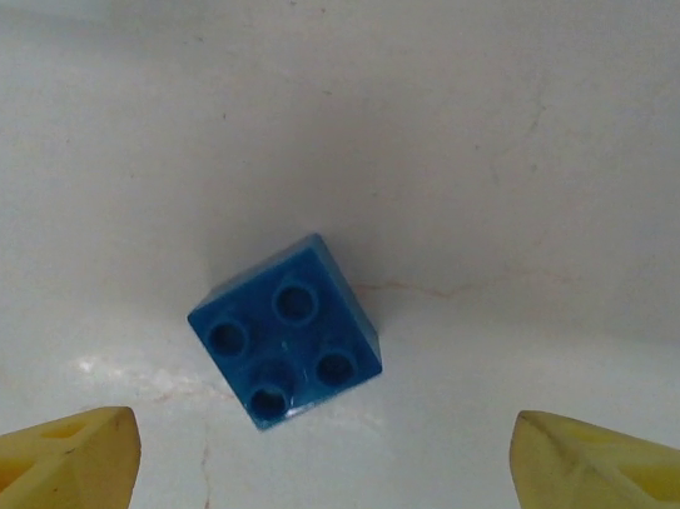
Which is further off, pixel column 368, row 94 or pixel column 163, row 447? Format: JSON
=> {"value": "pixel column 163, row 447"}
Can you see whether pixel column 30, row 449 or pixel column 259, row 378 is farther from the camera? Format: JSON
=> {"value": "pixel column 259, row 378"}
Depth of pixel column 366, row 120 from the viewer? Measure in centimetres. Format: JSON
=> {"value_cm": 11.2}
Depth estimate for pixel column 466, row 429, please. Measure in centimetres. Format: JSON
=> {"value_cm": 12.8}
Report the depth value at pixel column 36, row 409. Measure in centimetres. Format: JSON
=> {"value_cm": 13.0}
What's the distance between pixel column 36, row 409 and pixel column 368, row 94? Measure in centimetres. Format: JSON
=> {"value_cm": 12.0}
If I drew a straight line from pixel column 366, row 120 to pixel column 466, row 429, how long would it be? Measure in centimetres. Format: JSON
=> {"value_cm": 8.2}
